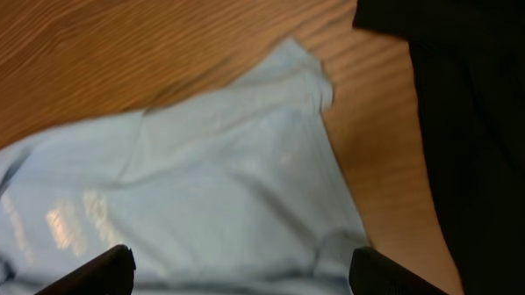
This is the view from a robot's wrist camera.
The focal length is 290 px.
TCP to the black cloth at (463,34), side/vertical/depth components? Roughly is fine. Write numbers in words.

Right fourteen centimetres, up seven centimetres, forward twelve centimetres.

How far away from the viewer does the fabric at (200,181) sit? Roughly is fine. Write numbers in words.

Twenty-six centimetres.

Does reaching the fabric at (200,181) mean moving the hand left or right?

Left.

